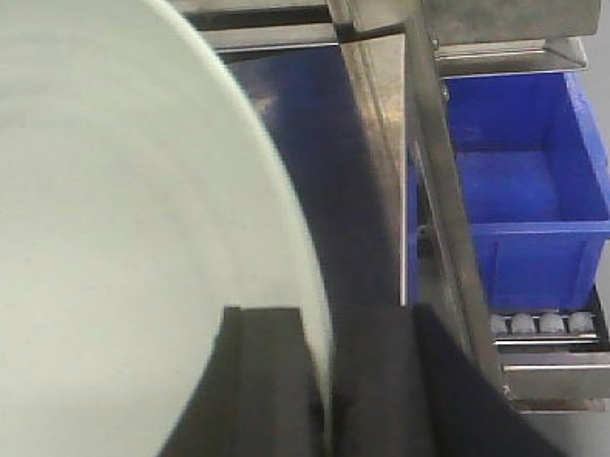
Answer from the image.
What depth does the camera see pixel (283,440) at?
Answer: Pixel (283,440) sits about 88 mm away.
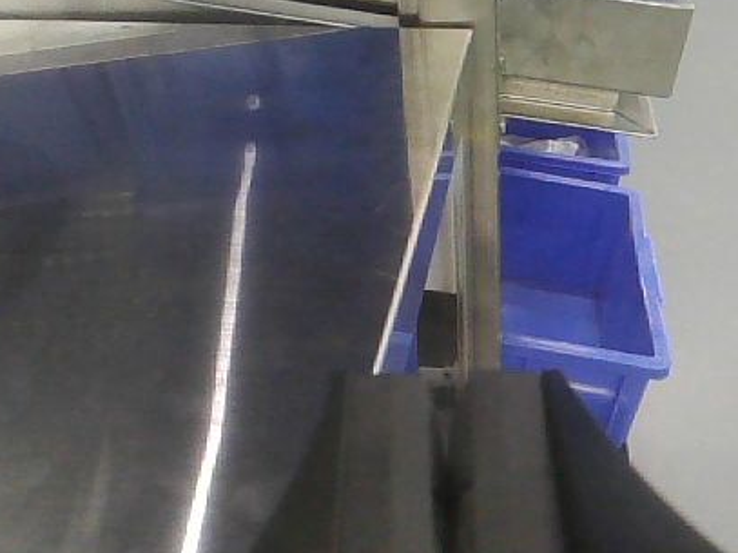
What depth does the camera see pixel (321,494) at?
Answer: Pixel (321,494) sits about 93 mm away.
